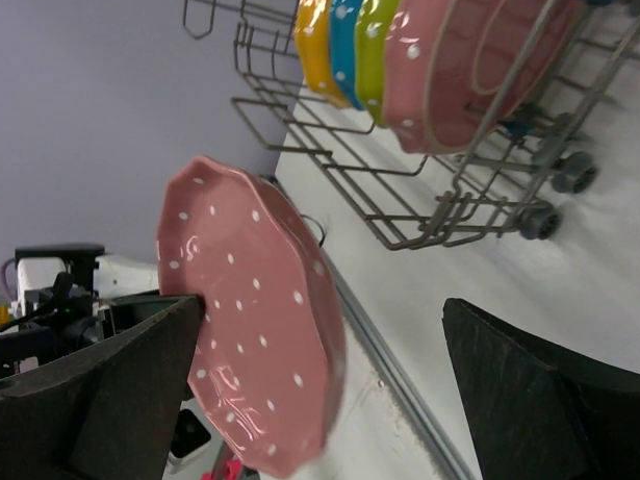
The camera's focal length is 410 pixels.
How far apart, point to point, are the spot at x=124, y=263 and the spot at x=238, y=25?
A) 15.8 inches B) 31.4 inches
A
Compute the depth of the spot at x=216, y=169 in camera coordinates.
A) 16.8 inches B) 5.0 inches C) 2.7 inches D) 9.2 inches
D
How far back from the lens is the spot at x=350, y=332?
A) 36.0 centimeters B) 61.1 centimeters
B
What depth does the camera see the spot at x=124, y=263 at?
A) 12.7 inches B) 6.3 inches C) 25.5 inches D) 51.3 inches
C
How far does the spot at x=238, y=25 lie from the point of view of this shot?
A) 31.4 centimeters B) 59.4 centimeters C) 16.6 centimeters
B
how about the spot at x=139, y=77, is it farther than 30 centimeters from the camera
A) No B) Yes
B
